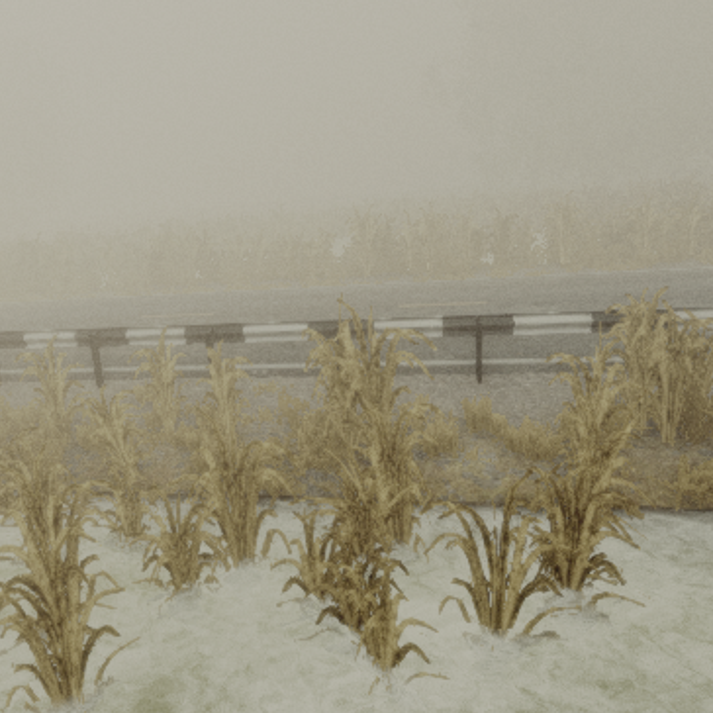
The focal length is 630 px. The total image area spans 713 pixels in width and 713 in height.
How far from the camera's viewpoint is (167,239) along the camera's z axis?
2029 cm

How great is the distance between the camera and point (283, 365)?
10.2 metres

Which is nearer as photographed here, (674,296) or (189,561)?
(189,561)

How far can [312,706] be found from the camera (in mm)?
4876

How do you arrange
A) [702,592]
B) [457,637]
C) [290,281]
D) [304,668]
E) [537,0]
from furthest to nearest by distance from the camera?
1. [537,0]
2. [290,281]
3. [702,592]
4. [457,637]
5. [304,668]

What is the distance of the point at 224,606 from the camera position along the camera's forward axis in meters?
5.97

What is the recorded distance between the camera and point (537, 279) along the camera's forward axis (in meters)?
15.9

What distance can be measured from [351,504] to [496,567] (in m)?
1.17

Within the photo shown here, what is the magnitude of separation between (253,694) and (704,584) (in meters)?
4.00

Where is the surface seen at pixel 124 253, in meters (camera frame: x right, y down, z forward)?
(-8.70, -3.84, 22.21)

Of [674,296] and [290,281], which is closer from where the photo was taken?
[674,296]

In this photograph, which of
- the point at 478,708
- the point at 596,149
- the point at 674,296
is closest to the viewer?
the point at 478,708

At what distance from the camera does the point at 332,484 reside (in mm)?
6842

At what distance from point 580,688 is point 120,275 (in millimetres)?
20719

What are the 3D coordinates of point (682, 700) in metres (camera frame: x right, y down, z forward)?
(2.30, 2.48, 5.02)

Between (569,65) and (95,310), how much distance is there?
34.4 meters

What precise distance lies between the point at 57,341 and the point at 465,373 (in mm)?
6730

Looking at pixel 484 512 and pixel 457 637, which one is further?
pixel 484 512

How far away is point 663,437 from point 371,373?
3.33 m

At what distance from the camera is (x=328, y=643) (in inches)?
212

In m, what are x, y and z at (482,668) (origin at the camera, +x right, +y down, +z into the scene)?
(0.95, 2.47, 5.27)

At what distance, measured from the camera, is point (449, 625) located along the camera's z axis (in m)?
5.74
